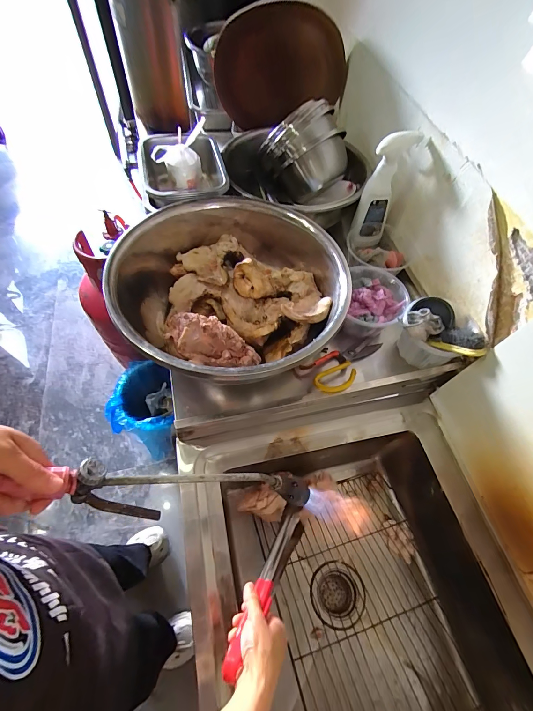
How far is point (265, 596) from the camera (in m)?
0.49
